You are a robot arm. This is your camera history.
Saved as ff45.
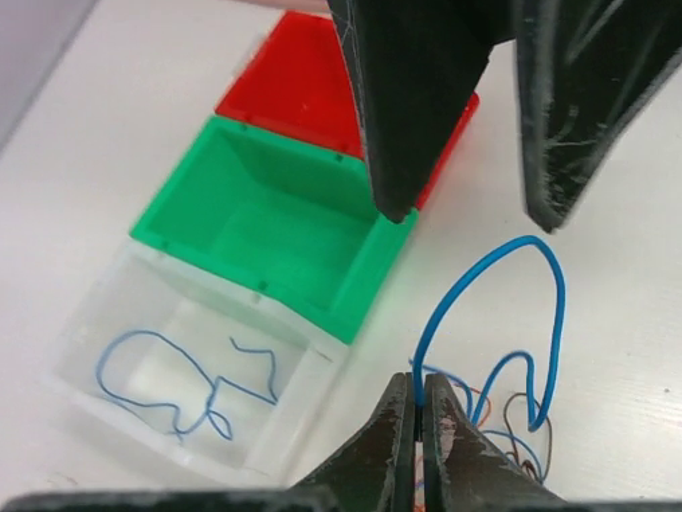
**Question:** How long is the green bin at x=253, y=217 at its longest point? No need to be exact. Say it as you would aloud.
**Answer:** one hundred eighty-three millimetres

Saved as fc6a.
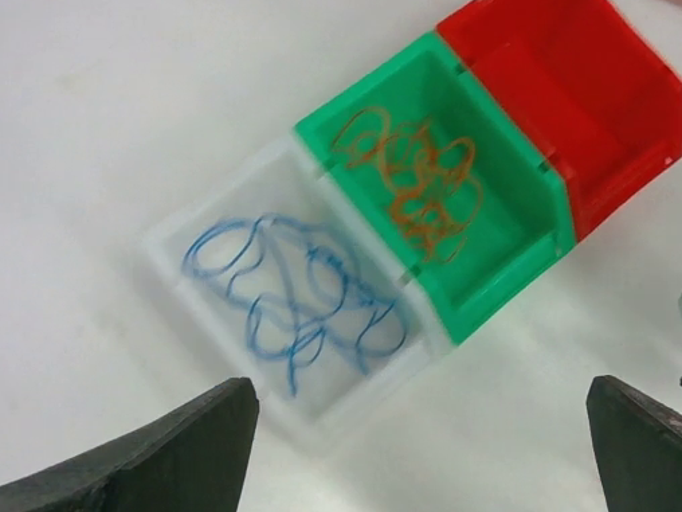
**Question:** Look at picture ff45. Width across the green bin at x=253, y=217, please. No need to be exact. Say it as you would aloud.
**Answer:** one hundred nineteen millimetres

